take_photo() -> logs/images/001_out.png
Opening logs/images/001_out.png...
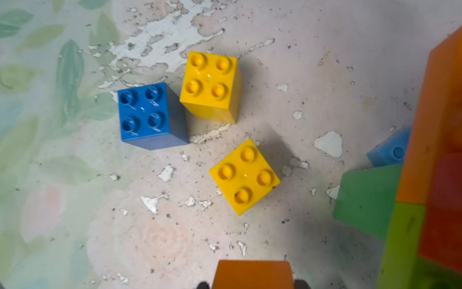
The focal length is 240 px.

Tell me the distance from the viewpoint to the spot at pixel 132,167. roughly 192 millimetres
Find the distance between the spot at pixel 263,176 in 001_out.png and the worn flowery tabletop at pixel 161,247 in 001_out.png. roughly 98 millimetres
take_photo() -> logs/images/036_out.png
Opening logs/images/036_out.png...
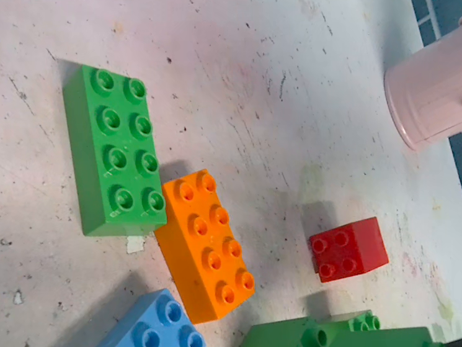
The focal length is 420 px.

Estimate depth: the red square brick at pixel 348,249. roughly 277 millimetres
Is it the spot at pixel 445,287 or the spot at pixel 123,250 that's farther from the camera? the spot at pixel 445,287
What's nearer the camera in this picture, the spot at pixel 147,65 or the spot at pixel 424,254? the spot at pixel 147,65
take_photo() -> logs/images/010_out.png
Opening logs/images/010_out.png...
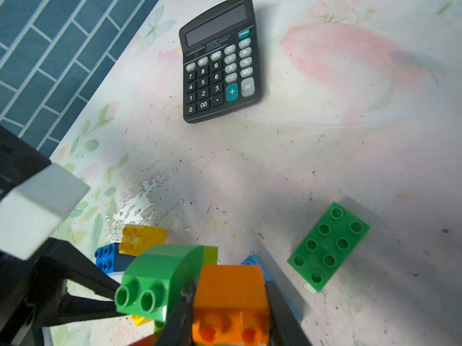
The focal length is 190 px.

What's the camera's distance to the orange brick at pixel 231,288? roughly 83 millimetres
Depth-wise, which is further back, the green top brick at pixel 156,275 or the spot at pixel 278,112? the spot at pixel 278,112
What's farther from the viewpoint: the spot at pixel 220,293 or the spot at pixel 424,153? the spot at pixel 424,153
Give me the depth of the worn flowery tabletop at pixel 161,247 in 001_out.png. roughly 180 millimetres
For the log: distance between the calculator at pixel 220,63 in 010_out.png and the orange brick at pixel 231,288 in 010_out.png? roughly 279 millimetres
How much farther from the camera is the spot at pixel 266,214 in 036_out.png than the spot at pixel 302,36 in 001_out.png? 76 millimetres
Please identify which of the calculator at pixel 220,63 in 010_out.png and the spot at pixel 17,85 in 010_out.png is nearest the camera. the calculator at pixel 220,63 in 010_out.png
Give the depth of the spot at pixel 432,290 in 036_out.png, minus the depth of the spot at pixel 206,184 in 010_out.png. 174 millimetres
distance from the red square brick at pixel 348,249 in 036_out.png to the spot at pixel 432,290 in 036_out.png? roughly 205 millimetres
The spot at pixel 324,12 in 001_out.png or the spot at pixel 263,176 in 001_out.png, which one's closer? the spot at pixel 263,176 in 001_out.png
